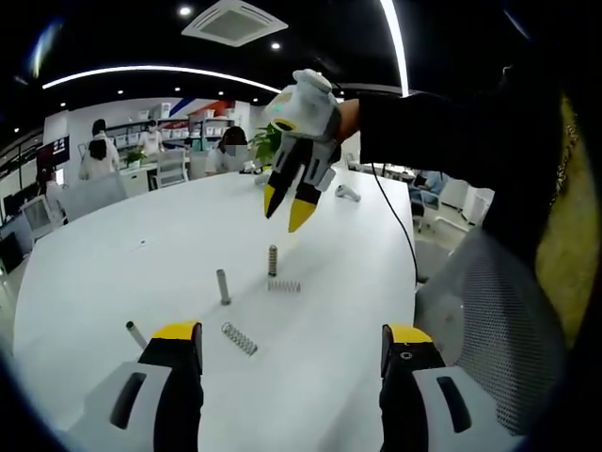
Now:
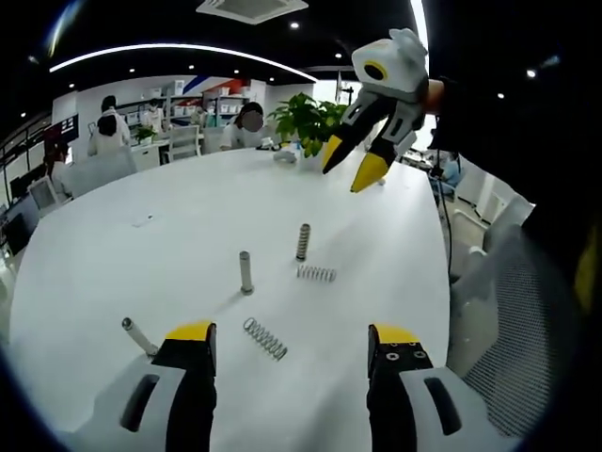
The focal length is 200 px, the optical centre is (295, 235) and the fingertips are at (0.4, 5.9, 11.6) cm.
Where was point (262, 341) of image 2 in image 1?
[237, 341]
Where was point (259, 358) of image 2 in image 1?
[236, 355]
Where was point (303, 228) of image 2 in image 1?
[271, 249]
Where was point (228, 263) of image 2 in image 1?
[209, 279]
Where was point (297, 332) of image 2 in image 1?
[269, 334]
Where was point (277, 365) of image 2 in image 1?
[250, 360]
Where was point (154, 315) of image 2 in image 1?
[149, 321]
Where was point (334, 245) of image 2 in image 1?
[302, 261]
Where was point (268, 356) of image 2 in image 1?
[242, 353]
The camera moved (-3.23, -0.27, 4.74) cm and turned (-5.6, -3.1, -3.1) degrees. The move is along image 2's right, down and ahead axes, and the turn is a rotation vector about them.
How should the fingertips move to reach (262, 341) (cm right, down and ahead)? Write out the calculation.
Same point in image 1: (237, 341)
Lens distortion: too large to triangulate
Estimated depth ≈ 18.1 cm
Right of the camera ≈ -3.3 cm
Down from the camera ≈ 10.8 cm
From the fingertips = (right, down, depth) − fingertips = (-3.3, 10.8, 18.1) − (0.4, 5.9, 11.6) = (-3.7, 4.9, 6.5) cm
Would the fingertips close on that exact spot? no
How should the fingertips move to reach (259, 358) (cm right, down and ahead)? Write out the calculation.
Same point in image 1: (236, 355)
Lens distortion: too large to triangulate
Estimated depth ≈ 16.4 cm
Right of the camera ≈ -3.4 cm
Down from the camera ≈ 11.9 cm
From the fingertips = (right, down, depth) − fingertips = (-3.4, 11.9, 16.4) − (0.4, 5.9, 11.6) = (-3.8, 6.0, 4.8) cm
Would the fingertips close on that exact spot? no
